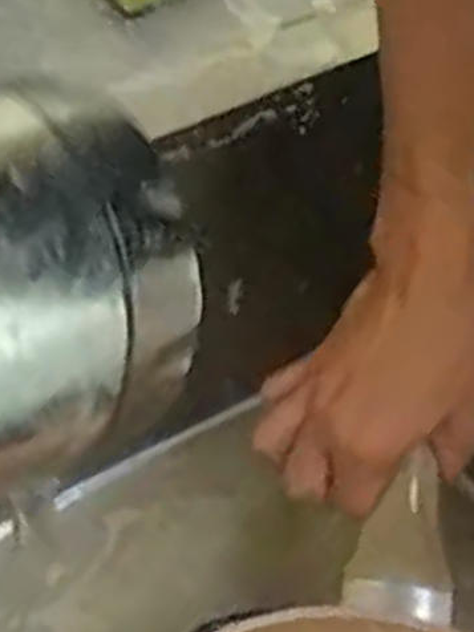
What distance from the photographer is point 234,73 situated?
535 mm

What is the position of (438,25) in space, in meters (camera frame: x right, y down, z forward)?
(0.093, -0.134, 0.480)

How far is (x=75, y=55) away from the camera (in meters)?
0.530

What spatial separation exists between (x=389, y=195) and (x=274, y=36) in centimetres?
11.6

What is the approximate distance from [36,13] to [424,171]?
227 mm

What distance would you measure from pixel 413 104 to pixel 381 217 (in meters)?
0.056

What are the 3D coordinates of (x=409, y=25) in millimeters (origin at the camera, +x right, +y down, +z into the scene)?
(81, -136, 486)

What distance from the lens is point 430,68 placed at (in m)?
0.484

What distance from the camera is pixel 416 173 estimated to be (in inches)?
19.13

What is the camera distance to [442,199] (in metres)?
0.485

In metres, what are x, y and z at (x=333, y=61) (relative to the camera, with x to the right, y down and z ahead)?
(0.051, -0.133, 0.541)

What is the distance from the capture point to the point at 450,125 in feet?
1.586

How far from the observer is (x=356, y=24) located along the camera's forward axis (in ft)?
1.803

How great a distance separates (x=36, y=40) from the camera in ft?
1.767

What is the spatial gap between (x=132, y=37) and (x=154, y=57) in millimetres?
19

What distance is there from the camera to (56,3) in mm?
556
